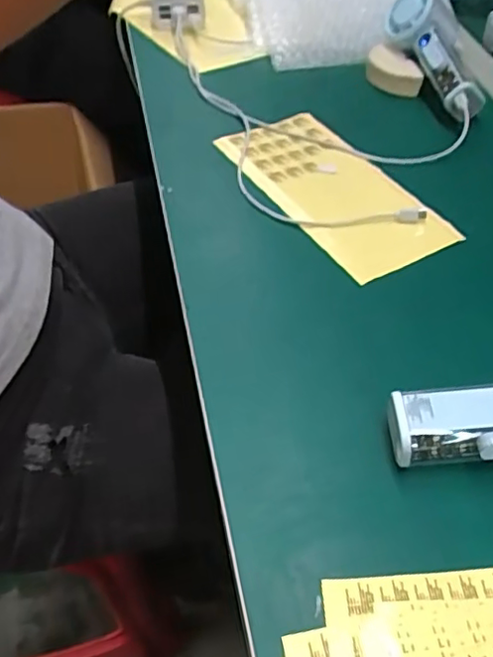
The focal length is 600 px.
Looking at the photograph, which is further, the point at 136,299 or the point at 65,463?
the point at 136,299

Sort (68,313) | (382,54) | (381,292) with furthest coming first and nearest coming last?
(382,54)
(68,313)
(381,292)

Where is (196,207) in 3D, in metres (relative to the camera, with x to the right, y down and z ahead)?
(-0.039, -0.094, 0.487)

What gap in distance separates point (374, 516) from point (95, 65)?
116.5 cm

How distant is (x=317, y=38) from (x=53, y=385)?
464 millimetres

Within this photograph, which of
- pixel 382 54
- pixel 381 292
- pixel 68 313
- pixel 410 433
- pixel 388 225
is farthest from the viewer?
pixel 382 54

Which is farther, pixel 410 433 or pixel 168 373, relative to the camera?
pixel 168 373

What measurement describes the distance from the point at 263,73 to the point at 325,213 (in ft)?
0.83

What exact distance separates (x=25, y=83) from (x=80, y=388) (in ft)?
3.47

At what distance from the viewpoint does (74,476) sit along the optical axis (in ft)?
1.60

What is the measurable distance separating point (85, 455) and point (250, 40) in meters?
0.47

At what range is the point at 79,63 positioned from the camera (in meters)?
1.23

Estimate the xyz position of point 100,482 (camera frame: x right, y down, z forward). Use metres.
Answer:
(-0.119, 0.128, 0.490)

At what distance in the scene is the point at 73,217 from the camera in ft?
2.18

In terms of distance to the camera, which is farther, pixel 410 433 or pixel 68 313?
pixel 68 313

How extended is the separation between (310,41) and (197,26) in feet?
0.42

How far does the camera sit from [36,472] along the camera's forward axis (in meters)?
0.48

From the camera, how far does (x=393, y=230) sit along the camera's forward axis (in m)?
0.46

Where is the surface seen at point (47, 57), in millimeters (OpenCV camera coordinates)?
(-387, -526, 1247)

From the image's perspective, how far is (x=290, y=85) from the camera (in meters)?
0.66

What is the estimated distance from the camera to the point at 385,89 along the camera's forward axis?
2.072ft

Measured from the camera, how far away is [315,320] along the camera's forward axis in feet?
1.33

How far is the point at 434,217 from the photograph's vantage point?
18.38 inches
